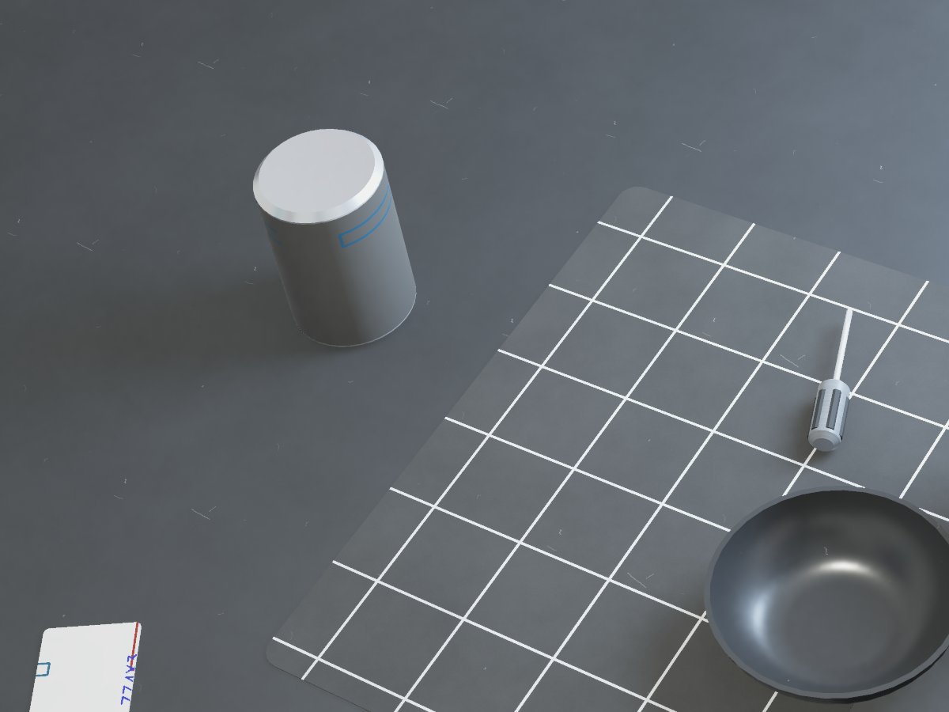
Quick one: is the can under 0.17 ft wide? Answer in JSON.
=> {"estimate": false}
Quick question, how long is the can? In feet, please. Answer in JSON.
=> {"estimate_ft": 0.4}
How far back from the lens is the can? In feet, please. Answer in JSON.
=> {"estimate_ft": 4.5}
